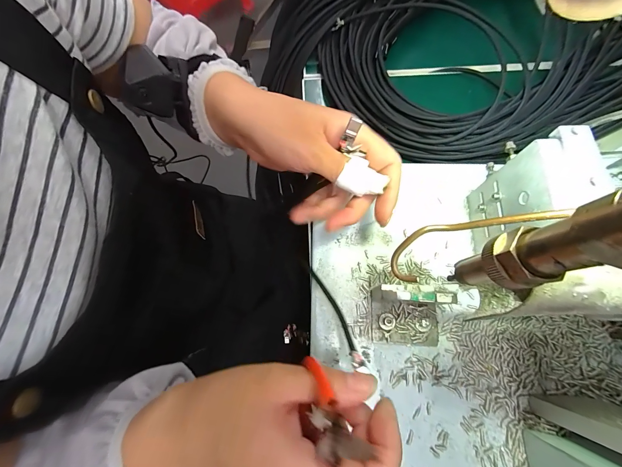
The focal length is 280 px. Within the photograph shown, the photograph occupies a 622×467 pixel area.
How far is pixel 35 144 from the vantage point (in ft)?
0.53

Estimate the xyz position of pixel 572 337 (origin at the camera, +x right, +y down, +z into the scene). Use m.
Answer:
(0.198, 0.079, 0.214)

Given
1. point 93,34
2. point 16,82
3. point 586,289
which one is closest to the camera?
point 586,289

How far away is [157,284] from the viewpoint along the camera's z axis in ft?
0.96

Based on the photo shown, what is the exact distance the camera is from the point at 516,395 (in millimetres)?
204

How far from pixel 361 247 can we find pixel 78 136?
0.21 m

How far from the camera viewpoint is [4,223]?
0.528 feet

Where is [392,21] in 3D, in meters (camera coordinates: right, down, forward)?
(0.082, -0.213, 0.284)

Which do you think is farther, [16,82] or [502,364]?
[502,364]

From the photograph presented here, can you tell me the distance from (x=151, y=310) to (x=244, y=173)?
1.264 ft

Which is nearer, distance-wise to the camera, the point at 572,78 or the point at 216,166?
the point at 572,78

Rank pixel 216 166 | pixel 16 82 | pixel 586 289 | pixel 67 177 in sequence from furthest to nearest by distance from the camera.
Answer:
pixel 216 166, pixel 67 177, pixel 16 82, pixel 586 289

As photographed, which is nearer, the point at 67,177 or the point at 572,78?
the point at 67,177

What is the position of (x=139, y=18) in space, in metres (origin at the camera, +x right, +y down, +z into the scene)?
(-0.154, -0.192, 0.253)

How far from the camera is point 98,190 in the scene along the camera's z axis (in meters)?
0.20

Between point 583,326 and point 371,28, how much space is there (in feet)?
1.06

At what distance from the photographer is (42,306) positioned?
0.17 metres

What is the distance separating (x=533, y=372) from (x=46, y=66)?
0.37 metres

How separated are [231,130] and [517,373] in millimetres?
276

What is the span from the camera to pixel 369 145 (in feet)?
0.61

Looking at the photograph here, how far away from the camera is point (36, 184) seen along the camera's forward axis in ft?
0.55

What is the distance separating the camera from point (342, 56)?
0.947 feet

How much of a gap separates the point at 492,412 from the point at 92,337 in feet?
1.05
